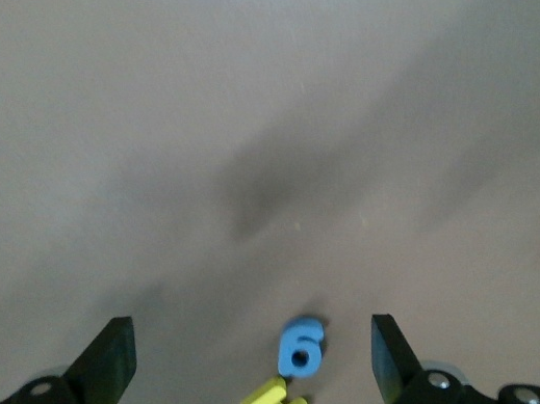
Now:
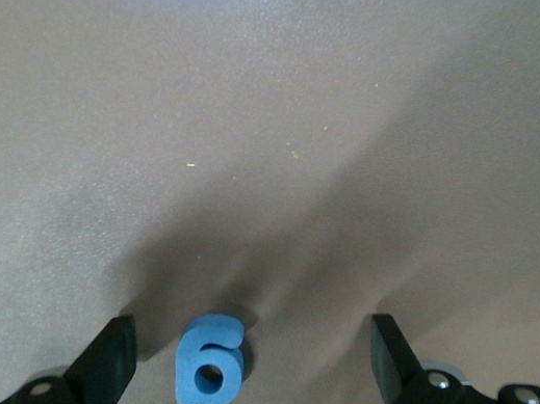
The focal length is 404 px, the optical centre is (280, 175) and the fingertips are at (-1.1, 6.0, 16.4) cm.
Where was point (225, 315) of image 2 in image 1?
[311, 318]
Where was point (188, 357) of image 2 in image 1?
[288, 344]
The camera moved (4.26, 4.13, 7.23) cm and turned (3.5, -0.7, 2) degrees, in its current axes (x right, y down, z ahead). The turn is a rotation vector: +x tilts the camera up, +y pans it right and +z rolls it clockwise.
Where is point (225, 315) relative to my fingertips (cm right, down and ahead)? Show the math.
Match in image 1: (311, 318)
Lens distortion: small
Corrected for the turn = (311, 318) rotated by (-3.5, 0.7, -2) degrees = (322, 345)
Parallax in x = 322 - 225 = 97 px
Pixels from centre = 322 - 280 = 42 px
Depth = (focal length * move right - pixels from centre * move ahead) / parallax = (404 * 4.26 - 42 * 7.23) / 97 = (1721.04 - 303.66) / 97 = 1417.38 / 97 = 14.6 cm
Right of the camera = (x - centre x) * depth / focal length = (225 - 280) * 14.6 / 404 = -2.0 cm
Down from the camera = (y - centre y) * depth / focal length = (315 - 175) * 14.6 / 404 = 5.1 cm
Offset = (right, down, depth) - fingertips = (-2.0, 5.1, 14.6) - (-1.1, 6.0, 16.4) = (-0.9, -0.9, -1.8) cm
Would the fingertips close on that exact spot? maybe
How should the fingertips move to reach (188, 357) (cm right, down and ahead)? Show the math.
Match in image 1: (288, 344)
Lens distortion: small
Corrected for the turn = (288, 344) rotated by (-3.5, 0.7, -2) degrees = (300, 373)
Parallax in x = 300 - 188 = 112 px
Pixels from centre = 300 - 280 = 20 px
Depth = (focal length * move right - pixels from centre * move ahead) / parallax = (404 * 4.26 - 20 * 7.23) / 112 = (1721.04 - 144.6) / 112 = 1576.44 / 112 = 14.1 cm
Right of the camera = (x - centre x) * depth / focal length = (188 - 280) * 14.1 / 404 = -3.2 cm
Down from the camera = (y - centre y) * depth / focal length = (357 - 175) * 14.1 / 404 = 6.4 cm
Offset = (right, down, depth) - fingertips = (-3.2, 6.4, 14.1) - (-1.1, 6.0, 16.4) = (-2.1, 0.4, -2.3) cm
Would the fingertips close on that exact spot? maybe
